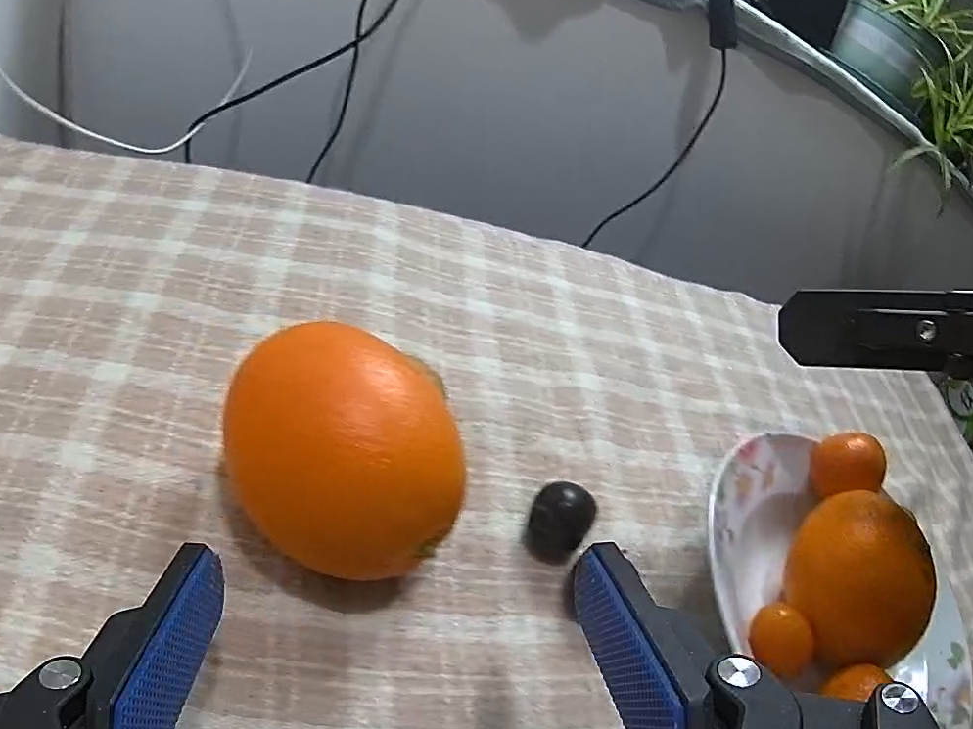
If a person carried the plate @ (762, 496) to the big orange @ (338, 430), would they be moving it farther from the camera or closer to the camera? closer
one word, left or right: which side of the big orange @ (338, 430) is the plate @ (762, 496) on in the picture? right
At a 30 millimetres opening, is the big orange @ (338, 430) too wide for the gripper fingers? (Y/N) Y
